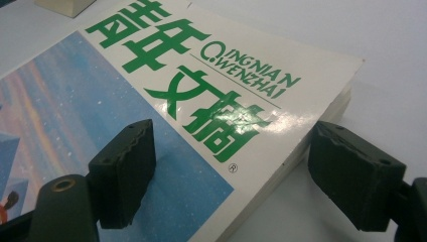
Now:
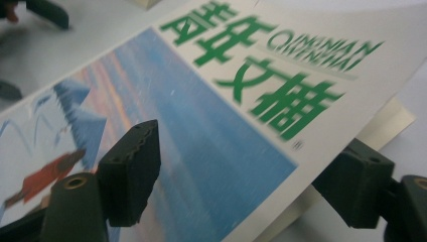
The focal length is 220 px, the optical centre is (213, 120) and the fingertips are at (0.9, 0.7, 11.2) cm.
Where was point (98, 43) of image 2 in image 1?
[16, 57]
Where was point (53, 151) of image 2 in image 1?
out of view
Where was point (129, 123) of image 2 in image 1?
[48, 141]
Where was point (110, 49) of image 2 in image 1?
[30, 59]
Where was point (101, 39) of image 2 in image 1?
[20, 53]
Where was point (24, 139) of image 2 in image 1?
out of view
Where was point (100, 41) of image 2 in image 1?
[19, 55]
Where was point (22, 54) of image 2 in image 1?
out of view
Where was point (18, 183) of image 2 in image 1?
out of view
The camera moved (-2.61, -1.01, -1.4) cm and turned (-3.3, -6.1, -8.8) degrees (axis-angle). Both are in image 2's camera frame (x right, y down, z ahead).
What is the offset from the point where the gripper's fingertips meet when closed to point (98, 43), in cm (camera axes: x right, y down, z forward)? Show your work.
Match in image 1: (16, 57)
Lens distortion: small
Without the rotation = (16, 57) rotated by (3.3, 6.1, 8.8) degrees = (63, 23)
Shift in x = 63 - 98 = -35 px
Pixels from centre = 63 - 213 = -150 px
Depth = (focal length × move right - pixels from centre × move ahead) / shift = (220 × (-2.61) - (-150) × (-1.4)) / (-35) = (-574.2 - 210) / (-35) = -784.2 / (-35) = 22.4 cm
Right of the camera = (x - centre x) × depth / focal length = (98 - 213) × 22.4 / 220 = -11.7 cm
Down from the camera = (y - centre y) × depth / focal length = (43 - 120) × 22.4 / 220 = -7.8 cm
From the fingertips = (right, down, depth) - fingertips = (-11.7, -7.8, 22.4) - (0.9, 0.7, 11.2) = (-12.6, -8.5, 11.2) cm
Would the fingertips close on that exact spot? no
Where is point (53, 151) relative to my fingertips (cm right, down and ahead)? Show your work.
Match in image 1: out of view, so can't triangulate
Depth ≈ 16.2 cm
Right of the camera = (x - centre x) × depth / focal length = (53 - 213) × 16.2 / 220 = -11.8 cm
Down from the camera = (y - centre y) × depth / focal length = (151 - 120) × 16.2 / 220 = 2.3 cm
From the fingertips = (right, down, depth) - fingertips = (-11.8, 2.3, 16.2) - (0.9, 0.7, 11.2) = (-12.7, 1.6, 5.0) cm
Would the fingertips close on that exact spot? no
